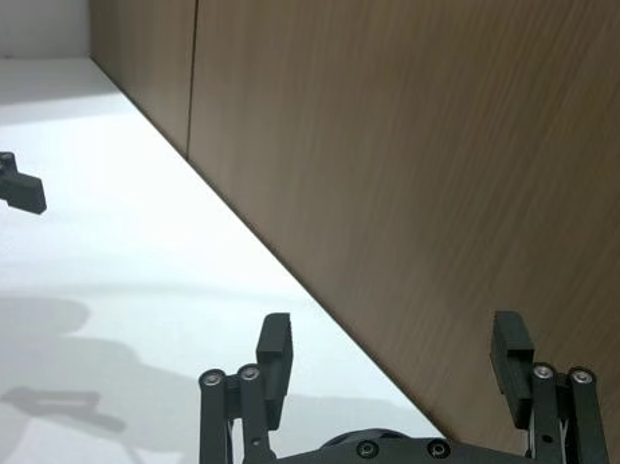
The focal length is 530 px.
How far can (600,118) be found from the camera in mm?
268

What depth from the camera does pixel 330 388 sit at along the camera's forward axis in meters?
0.453

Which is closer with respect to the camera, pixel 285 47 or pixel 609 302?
pixel 609 302

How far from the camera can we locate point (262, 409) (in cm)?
14.4

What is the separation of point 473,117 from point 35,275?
409 millimetres

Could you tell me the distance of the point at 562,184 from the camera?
0.295 metres

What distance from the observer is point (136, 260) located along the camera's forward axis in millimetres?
539

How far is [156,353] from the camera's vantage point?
17.90 inches

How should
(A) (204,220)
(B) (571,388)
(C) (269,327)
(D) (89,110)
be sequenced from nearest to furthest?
(B) (571,388) → (C) (269,327) → (A) (204,220) → (D) (89,110)

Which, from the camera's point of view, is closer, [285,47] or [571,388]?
[571,388]

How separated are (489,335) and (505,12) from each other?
218 millimetres

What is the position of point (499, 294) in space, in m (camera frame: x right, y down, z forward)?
(0.131, 0.043, 0.354)

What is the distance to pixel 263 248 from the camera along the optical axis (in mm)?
583

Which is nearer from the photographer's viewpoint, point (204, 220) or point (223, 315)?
point (223, 315)

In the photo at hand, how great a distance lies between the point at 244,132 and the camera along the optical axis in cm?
57.2

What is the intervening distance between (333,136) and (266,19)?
134 millimetres

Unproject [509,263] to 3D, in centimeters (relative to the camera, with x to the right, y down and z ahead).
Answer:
(13.3, 2.1, 34.1)

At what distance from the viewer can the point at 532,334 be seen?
0.341m

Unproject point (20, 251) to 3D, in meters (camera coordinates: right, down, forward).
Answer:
(-0.273, 0.018, 0.525)

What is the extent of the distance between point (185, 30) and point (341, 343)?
0.401 meters

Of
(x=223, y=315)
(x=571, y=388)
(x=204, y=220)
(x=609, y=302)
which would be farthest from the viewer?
(x=204, y=220)

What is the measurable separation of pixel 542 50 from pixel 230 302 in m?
0.354

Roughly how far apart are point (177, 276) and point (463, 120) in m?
0.321
